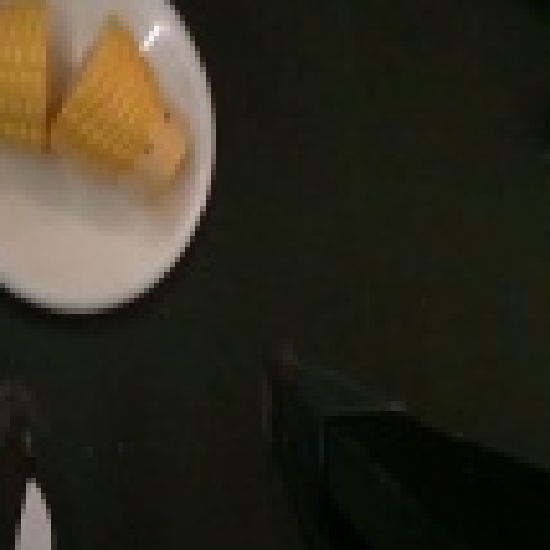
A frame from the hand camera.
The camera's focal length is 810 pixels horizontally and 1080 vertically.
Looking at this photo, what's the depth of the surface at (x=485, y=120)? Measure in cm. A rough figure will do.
41 cm

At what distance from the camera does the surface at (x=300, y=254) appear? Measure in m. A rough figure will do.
0.36 m

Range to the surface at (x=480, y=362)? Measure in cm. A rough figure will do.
39 cm

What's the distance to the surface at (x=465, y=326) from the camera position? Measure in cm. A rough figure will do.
39 cm

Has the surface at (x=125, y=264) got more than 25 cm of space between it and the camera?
yes

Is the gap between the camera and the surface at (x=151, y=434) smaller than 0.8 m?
yes

